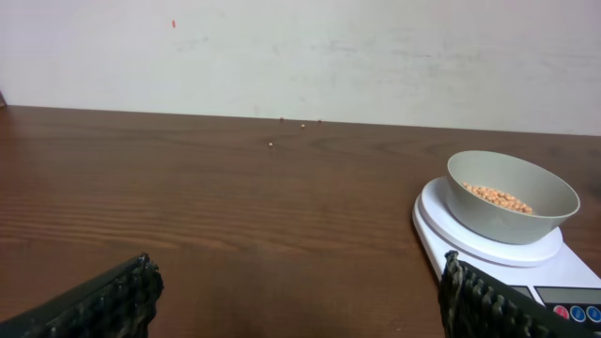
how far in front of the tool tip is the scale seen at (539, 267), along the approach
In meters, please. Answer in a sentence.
Projected onto the approach axis, the distance from the fingertips to the scale seen at (539, 267) comes to 0.150 m.
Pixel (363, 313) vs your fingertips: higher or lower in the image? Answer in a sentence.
Pixel (363, 313) is lower in the image.
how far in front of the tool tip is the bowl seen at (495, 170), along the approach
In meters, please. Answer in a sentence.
Projected onto the approach axis, the distance from the fingertips to the bowl seen at (495, 170) comes to 0.248 m.
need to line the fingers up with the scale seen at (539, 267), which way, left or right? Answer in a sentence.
Compared with the jaws, the scale seen at (539, 267) is off to the right.
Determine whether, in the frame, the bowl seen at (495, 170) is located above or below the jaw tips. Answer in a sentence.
The bowl seen at (495, 170) appears above the jaw tips in the frame.
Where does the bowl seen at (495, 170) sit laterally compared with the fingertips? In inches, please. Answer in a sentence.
The lateral move that lines the hand up with the bowl seen at (495, 170) is 8.9 in right.
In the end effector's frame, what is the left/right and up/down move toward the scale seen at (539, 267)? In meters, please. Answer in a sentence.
In the gripper's frame, pointing the fingers straight at the scale seen at (539, 267) calls for a shift of 0.229 m right and 0.141 m down.
